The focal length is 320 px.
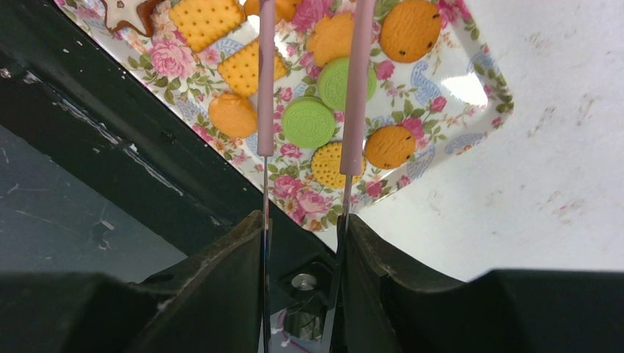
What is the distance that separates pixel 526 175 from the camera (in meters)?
0.296

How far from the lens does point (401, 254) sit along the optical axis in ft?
0.300

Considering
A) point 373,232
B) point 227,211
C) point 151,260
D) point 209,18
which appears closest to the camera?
point 373,232

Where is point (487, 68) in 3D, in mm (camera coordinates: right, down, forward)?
(131, -79, 233)

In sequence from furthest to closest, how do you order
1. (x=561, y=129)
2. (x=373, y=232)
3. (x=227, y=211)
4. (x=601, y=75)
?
(x=227, y=211) → (x=561, y=129) → (x=601, y=75) → (x=373, y=232)

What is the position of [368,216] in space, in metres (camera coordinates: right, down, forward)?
(0.061, 0.042, 0.332)

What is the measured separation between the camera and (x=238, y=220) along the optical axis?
1.129 ft

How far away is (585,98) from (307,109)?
8.78 inches

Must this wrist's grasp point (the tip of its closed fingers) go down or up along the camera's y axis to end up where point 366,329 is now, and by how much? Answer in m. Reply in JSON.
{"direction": "down", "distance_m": 0.020}

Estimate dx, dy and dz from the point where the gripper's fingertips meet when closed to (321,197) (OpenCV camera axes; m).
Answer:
(0.014, 0.003, 0.168)

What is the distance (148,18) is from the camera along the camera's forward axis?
0.753 ft

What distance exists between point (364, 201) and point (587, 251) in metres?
0.260

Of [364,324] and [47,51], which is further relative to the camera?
[47,51]

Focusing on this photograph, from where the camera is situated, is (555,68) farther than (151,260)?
No

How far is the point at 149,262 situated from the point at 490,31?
419mm

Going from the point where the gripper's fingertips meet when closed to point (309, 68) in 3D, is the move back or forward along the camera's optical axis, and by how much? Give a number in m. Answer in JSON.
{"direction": "forward", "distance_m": 0.097}

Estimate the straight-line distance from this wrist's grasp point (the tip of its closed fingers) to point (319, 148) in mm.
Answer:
137

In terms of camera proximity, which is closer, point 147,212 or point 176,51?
point 176,51

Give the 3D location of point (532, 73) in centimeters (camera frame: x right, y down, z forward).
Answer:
(17.3, -8.0, 24.5)

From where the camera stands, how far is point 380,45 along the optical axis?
23.5cm

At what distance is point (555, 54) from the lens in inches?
9.32

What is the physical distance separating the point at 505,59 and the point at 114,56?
11.64 inches

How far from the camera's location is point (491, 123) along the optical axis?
0.257 metres

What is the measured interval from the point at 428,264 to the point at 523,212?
0.369 feet

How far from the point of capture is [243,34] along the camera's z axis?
236 millimetres

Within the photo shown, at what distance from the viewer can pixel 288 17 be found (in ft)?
0.735

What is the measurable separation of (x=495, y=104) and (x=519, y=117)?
0.097 ft
